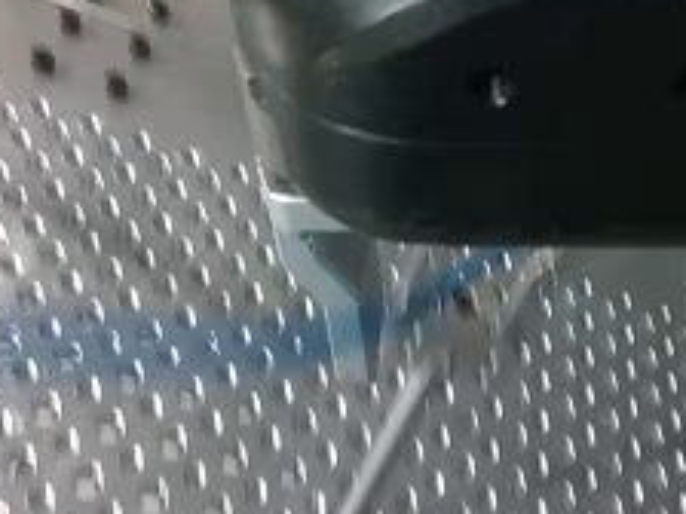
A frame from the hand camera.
estimated depth of the spot at pixel (500,402): 0.36 metres
line length the spot at pixel (500,402) to the spot at pixel (13,292): 0.18 metres
camera proximity the spot at pixel (506,380) vs the spot at pixel (240,460): the spot at pixel (240,460)
camera range to the spot at pixel (13,292): 0.34 metres
